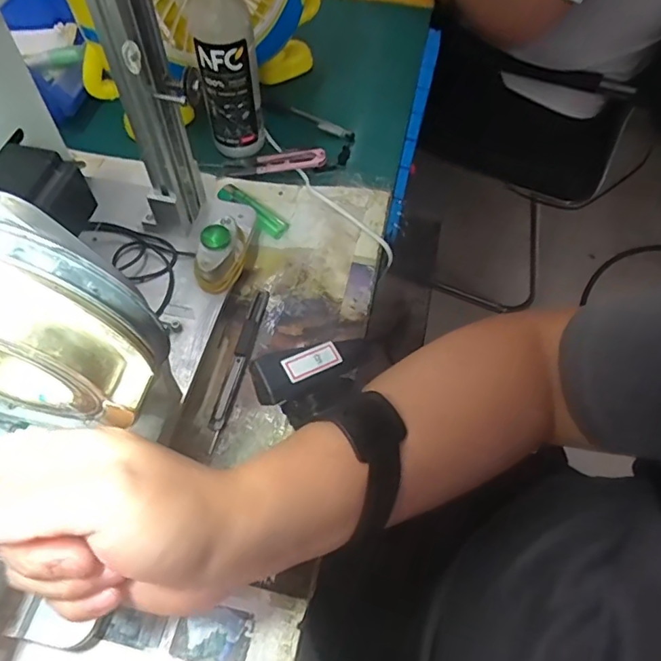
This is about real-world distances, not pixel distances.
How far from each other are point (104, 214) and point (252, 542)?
332mm

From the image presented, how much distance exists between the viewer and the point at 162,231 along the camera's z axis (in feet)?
1.422

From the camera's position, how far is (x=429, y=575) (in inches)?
20.23

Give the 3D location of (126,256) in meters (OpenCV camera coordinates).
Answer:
(-0.168, -0.061, 0.421)

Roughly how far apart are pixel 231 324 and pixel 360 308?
0.107 metres

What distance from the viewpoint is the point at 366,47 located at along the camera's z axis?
63.7 centimetres

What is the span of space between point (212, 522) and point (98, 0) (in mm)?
284

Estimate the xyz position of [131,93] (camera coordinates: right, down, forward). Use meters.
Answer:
(-0.128, -0.152, 0.328)

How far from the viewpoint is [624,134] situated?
0.895m

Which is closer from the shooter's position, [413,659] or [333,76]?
[413,659]

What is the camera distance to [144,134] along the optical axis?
359 millimetres

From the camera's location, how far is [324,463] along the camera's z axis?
26.4 cm

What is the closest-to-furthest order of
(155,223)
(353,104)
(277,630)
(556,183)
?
(277,630)
(155,223)
(353,104)
(556,183)

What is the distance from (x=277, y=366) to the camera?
0.295 m

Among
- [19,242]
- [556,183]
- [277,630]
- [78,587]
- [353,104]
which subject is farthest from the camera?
[556,183]

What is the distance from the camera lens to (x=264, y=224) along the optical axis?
463mm

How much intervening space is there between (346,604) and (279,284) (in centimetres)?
32.0

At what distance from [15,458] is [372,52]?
60.1 centimetres

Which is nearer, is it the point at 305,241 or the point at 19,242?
the point at 19,242

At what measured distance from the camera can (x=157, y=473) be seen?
0.222m

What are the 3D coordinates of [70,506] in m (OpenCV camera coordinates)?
(-0.106, 0.071, 0.207)

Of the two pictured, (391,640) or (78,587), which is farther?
(391,640)

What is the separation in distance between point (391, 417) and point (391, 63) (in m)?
0.512
